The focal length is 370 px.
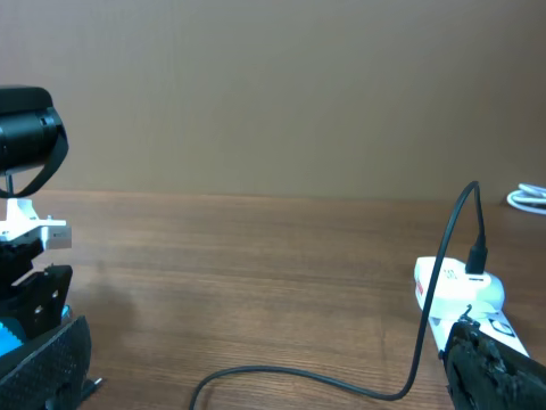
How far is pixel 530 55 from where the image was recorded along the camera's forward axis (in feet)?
1.72

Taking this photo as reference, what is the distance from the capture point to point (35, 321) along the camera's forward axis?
11.20 inches

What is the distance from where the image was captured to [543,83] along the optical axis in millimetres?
539

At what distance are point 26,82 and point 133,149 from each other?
0.21m

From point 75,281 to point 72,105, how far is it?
13.51 inches

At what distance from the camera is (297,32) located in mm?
541

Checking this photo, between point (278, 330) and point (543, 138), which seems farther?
point (543, 138)

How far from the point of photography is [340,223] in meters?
0.56

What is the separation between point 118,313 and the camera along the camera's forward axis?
383 mm

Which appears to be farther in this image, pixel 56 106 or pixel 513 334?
pixel 56 106

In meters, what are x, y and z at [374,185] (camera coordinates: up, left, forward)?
(0.034, -0.174, 0.633)

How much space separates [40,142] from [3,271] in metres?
0.10

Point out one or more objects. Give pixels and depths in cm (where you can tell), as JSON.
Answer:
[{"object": "cable", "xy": [305, 372]}, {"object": "socket", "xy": [458, 289], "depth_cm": 32.6}]

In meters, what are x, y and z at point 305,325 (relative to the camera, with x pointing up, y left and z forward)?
(-0.119, -0.032, 0.367)

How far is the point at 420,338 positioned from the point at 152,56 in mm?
536

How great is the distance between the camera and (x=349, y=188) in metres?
0.64

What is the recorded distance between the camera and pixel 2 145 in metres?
0.27

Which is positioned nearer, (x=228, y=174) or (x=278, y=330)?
(x=278, y=330)
